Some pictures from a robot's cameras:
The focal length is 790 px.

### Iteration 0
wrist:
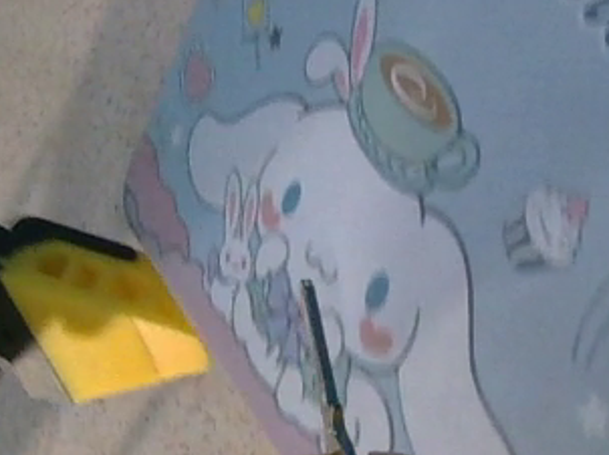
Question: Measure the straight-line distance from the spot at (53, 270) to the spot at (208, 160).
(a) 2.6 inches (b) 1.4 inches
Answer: (a) 2.6 inches

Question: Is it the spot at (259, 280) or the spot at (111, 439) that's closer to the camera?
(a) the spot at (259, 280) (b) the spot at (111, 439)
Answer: (a) the spot at (259, 280)

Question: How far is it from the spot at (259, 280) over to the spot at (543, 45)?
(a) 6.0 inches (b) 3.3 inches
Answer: (b) 3.3 inches

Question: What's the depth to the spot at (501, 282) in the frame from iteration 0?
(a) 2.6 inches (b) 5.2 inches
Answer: (b) 5.2 inches

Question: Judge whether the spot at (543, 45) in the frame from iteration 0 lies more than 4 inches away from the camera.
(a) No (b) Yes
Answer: (b) Yes


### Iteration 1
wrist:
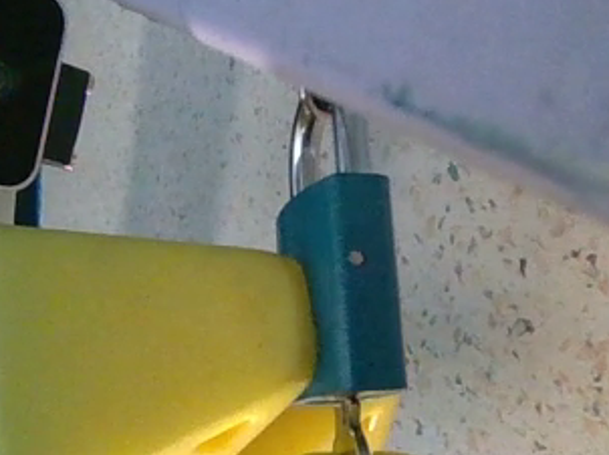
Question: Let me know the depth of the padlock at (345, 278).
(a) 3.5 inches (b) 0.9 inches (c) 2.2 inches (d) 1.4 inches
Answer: (a) 3.5 inches


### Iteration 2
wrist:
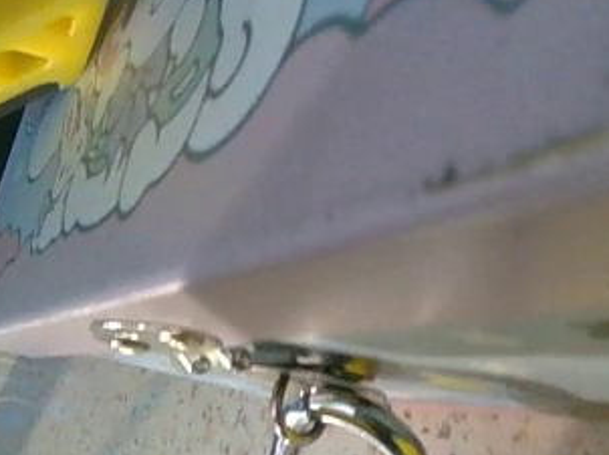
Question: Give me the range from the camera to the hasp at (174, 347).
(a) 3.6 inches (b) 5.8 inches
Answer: (a) 3.6 inches

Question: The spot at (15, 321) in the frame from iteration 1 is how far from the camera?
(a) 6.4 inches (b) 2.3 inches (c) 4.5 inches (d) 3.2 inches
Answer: (d) 3.2 inches

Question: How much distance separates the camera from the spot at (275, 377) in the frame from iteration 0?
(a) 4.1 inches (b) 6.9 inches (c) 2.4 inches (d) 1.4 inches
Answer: (b) 6.9 inches

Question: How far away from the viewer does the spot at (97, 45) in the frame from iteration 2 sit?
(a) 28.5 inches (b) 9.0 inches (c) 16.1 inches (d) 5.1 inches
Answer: (d) 5.1 inches

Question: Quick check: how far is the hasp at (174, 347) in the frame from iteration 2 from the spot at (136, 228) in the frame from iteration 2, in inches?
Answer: 0.7 inches

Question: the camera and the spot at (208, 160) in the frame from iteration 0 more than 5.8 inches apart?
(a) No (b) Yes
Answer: (b) Yes

